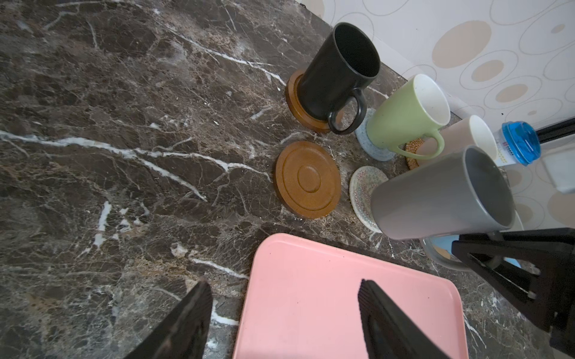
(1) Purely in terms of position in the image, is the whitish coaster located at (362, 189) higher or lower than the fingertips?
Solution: higher
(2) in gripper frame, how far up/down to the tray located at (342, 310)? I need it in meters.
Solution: down 0.175 m
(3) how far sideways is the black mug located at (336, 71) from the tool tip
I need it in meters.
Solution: right 0.066 m
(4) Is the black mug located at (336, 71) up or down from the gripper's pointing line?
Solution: up
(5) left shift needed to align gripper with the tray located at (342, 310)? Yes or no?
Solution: no
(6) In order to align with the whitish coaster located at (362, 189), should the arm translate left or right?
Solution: right
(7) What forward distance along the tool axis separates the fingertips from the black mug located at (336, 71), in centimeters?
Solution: 22.3 cm
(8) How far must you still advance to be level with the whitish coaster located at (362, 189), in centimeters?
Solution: 22.8 cm
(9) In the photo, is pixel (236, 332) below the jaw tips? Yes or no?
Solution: yes
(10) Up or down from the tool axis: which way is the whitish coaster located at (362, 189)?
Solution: down
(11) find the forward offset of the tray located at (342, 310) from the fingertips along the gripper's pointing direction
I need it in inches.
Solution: 3.9 in
